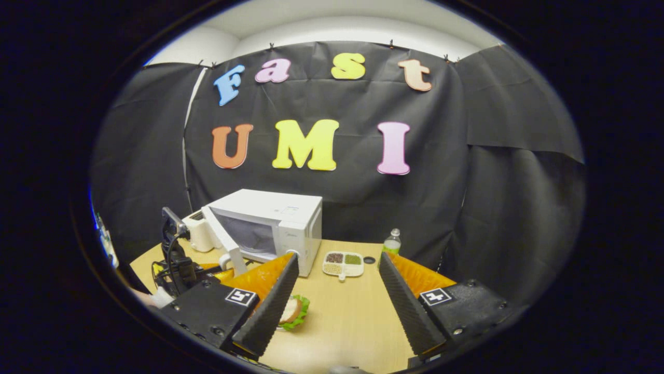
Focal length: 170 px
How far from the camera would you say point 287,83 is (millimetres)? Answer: In camera coordinates, point 287,83 has a depth of 741mm.
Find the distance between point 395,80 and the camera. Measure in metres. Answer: Measured from the camera, point 395,80 is 0.666m away.
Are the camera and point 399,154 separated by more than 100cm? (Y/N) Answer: N
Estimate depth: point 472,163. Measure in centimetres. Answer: The range from the camera to point 472,163 is 64.0cm.
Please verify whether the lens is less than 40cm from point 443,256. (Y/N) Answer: N
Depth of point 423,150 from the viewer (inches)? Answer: The camera sees point 423,150 at a depth of 28.9in.
